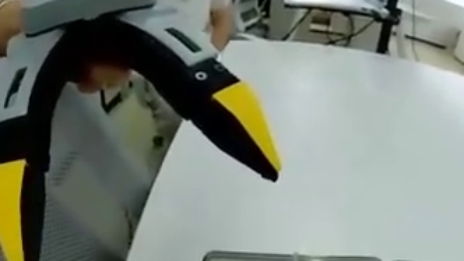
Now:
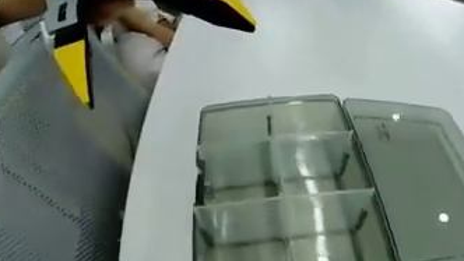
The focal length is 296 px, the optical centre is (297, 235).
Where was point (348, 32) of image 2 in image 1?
[391, 128]
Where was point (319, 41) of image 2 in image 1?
[358, 137]
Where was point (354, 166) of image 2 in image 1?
out of view
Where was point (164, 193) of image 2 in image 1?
out of view
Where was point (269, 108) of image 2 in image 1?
out of view
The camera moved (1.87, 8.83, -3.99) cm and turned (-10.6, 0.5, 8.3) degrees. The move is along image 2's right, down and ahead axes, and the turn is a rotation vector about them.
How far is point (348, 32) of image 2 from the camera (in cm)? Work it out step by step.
Same point in image 1: (391, 128)
Lens distortion: too large to triangulate
Depth ≈ 38.0 cm
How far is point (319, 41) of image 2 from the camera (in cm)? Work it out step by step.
Same point in image 1: (358, 137)
Lens distortion: too large to triangulate
Depth ≈ 36.1 cm
